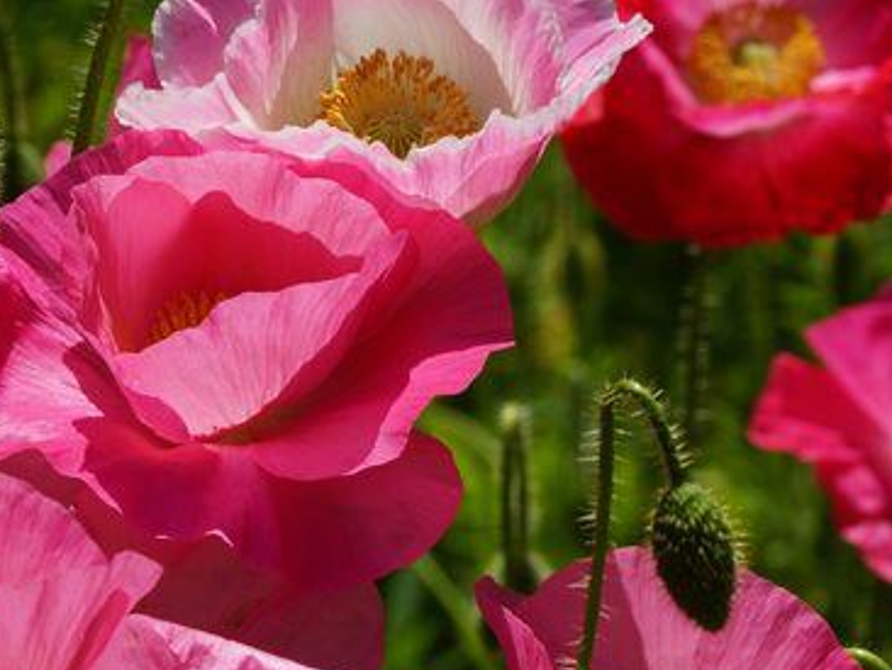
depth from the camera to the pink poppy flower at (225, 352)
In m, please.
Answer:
0.308 metres
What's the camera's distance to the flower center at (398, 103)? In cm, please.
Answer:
35.9 centimetres
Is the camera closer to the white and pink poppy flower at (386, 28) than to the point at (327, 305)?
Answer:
no
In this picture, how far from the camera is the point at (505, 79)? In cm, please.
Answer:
34.9 centimetres
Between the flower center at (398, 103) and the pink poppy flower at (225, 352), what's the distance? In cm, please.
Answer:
6.8 centimetres
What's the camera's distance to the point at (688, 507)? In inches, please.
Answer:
12.5 inches
